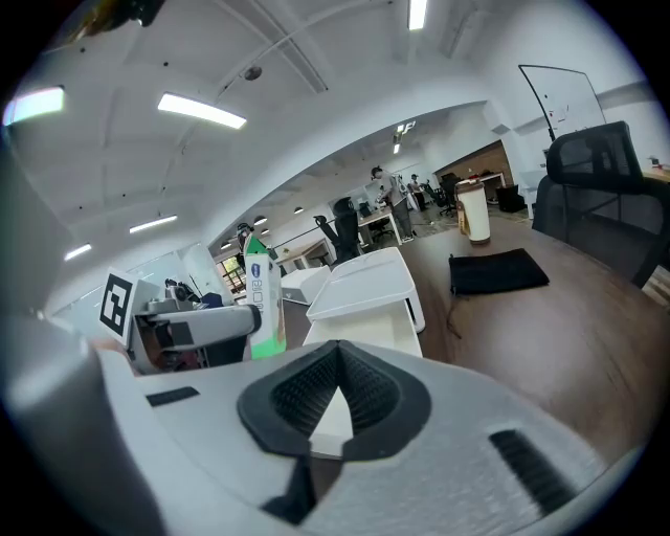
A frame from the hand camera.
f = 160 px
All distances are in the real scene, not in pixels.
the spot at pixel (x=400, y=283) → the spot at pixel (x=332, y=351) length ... 0.198 m.
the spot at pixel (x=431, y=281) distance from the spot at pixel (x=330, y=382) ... 0.354 m.
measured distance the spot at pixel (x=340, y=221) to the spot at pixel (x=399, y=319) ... 1.434 m.
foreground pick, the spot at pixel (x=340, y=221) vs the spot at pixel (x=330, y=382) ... The spot at pixel (x=330, y=382).
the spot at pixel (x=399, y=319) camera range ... 0.260 m.
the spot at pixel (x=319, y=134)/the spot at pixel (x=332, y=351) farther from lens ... The spot at pixel (x=319, y=134).
